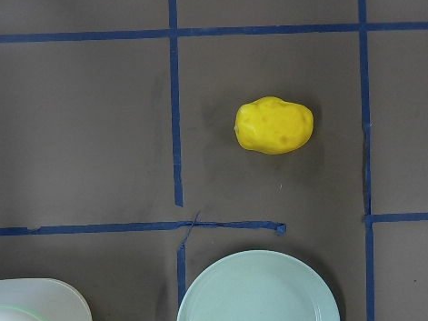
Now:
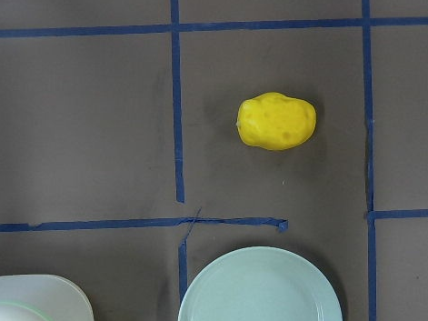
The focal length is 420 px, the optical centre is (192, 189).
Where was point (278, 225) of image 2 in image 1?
[276, 228]
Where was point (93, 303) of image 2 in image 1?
[91, 306]
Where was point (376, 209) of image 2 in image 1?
[374, 213]
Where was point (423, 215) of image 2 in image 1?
[420, 218]
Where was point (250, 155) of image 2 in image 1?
[248, 159]
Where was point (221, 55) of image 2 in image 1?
[219, 60]
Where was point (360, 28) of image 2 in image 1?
[356, 33]
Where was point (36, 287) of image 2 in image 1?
[35, 291]
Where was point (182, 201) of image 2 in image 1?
[180, 205]
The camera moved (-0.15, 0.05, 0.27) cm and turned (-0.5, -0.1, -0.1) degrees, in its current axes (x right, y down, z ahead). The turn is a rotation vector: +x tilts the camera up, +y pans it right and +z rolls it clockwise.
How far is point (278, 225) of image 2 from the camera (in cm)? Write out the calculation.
In image 1: (276, 228)
Lens distortion: small
With the camera's turn undone = (276, 228) rotated by (0.5, 0.1, 0.1) degrees = (277, 224)
Shift in x = 277 − 278 = -1 px, too small to triangulate
Depth ≈ 52.9 cm
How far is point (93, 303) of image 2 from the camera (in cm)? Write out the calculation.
In image 1: (91, 306)
Lens distortion: small
With the camera's turn undone = (91, 306) rotated by (0.5, 0.1, 0.1) degrees = (92, 302)
Shift in x = 92 − 93 = -1 px, too small to triangulate
Depth ≈ 53.0 cm
